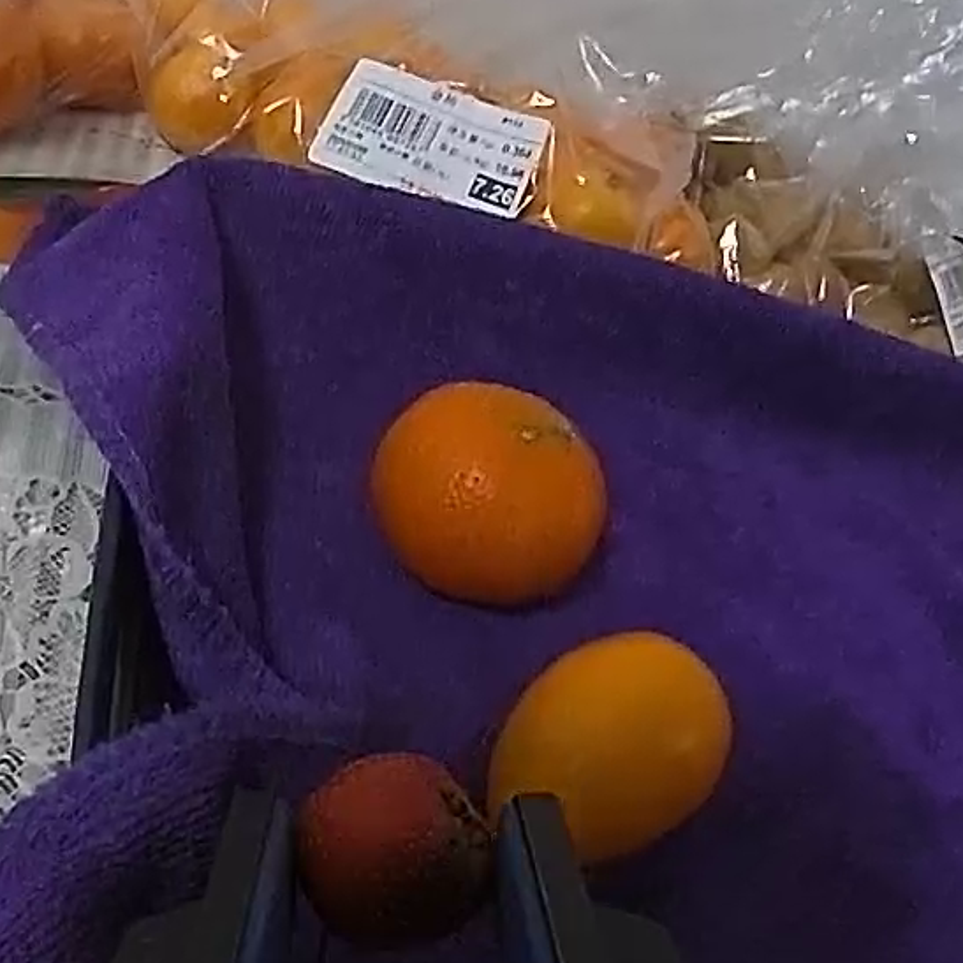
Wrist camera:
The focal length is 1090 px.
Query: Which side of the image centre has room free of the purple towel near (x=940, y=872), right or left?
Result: left
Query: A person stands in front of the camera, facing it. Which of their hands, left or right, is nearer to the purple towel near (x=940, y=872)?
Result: left
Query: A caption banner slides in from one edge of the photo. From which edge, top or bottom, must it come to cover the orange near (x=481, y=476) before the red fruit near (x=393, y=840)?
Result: top
